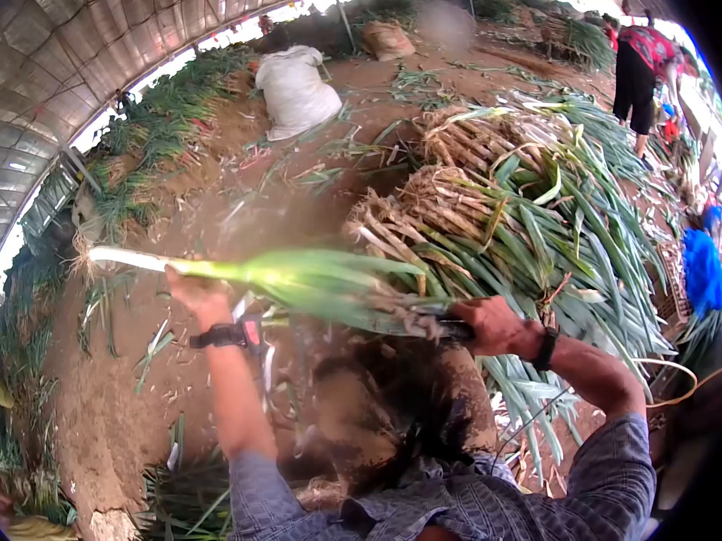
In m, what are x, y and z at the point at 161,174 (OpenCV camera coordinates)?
(-1.456, -0.708, 1.568)

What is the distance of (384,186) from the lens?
1.33 meters

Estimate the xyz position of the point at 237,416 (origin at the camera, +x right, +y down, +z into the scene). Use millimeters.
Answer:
(-167, 209, 323)

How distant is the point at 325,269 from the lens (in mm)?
506

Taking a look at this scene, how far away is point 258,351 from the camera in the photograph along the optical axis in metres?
0.41

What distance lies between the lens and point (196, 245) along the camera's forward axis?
149.4 cm

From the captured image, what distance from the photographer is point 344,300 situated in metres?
0.52

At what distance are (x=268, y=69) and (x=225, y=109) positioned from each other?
1.868 feet

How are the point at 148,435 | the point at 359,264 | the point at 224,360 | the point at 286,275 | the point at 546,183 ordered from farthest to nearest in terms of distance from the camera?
1. the point at 148,435
2. the point at 546,183
3. the point at 359,264
4. the point at 286,275
5. the point at 224,360

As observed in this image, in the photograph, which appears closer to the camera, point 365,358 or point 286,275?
point 286,275

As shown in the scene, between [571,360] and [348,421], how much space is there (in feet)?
1.31

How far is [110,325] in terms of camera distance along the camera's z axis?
1.30 m

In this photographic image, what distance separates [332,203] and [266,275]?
0.97m

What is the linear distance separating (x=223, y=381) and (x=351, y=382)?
0.25 m

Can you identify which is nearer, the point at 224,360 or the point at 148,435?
the point at 224,360

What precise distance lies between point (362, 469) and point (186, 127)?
7.593 feet

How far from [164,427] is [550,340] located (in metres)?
1.49

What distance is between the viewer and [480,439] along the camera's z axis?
0.44 metres

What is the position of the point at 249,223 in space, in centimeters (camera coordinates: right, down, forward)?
(-61.8, -26.5, 144.6)

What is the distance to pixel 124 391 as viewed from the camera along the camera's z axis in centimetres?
103.1

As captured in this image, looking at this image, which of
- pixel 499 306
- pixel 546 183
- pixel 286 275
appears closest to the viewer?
pixel 499 306

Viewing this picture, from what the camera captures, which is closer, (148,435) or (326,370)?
(326,370)

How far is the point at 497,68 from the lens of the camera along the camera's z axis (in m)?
1.96
